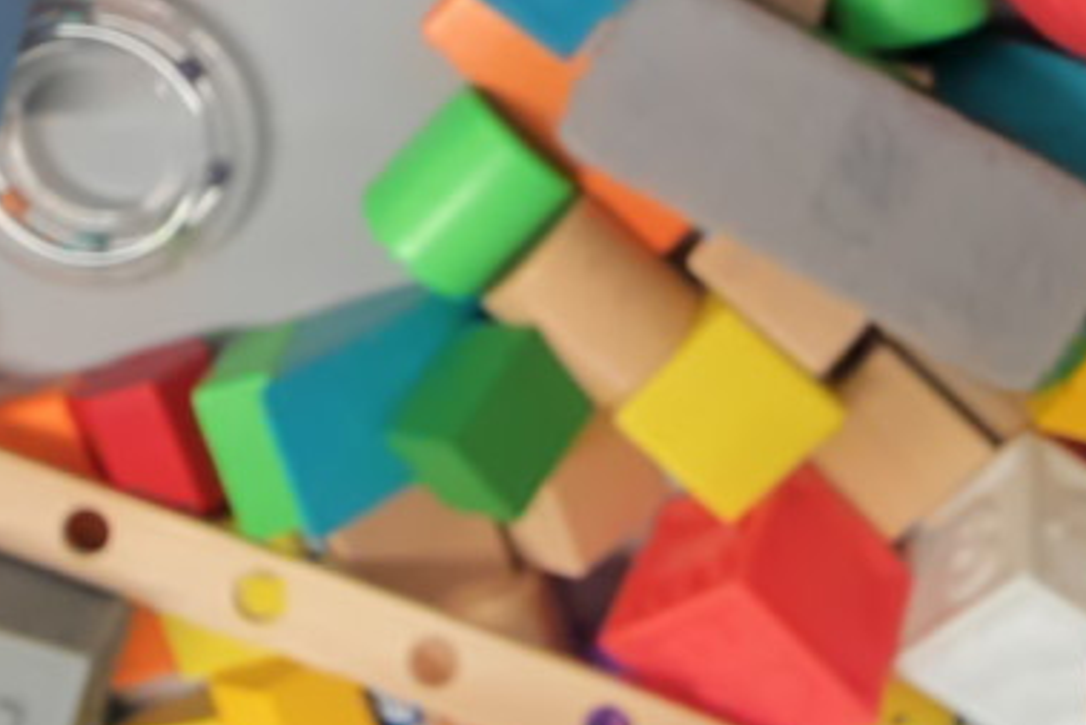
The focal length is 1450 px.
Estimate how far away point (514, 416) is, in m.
0.377
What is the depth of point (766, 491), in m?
0.389
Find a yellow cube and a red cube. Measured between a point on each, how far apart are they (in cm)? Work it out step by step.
Yellow cube: pixel (729, 416), depth ≈ 38.4 cm
Red cube: pixel (760, 617), depth ≈ 37.2 cm
Difference in the image plane ≈ 5.0 cm
Depth difference = 38.4 - 37.2 = 1.2 cm
Straight-line distance = sqrt(difference in the image plane^2 + depth difference^2) = sqrt(5.0^2 + 1.2^2) = 5.1 cm
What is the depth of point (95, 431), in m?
0.395
